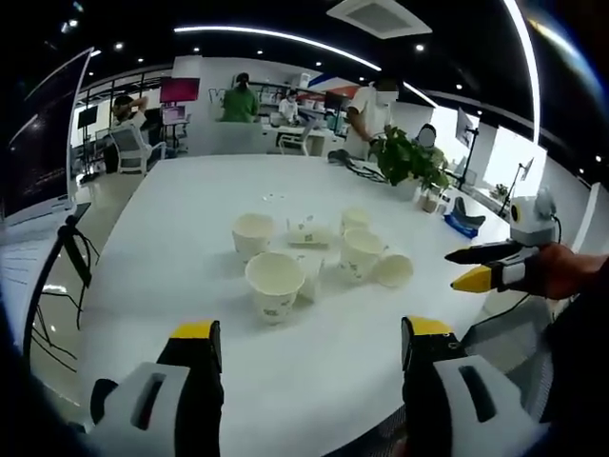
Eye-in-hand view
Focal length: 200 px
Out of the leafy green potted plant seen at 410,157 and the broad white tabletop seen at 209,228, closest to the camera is the broad white tabletop.
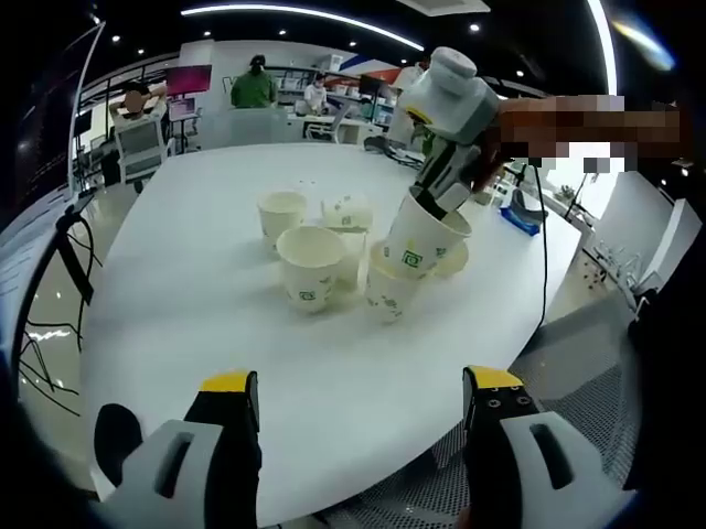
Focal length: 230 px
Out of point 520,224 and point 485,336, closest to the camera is point 485,336.
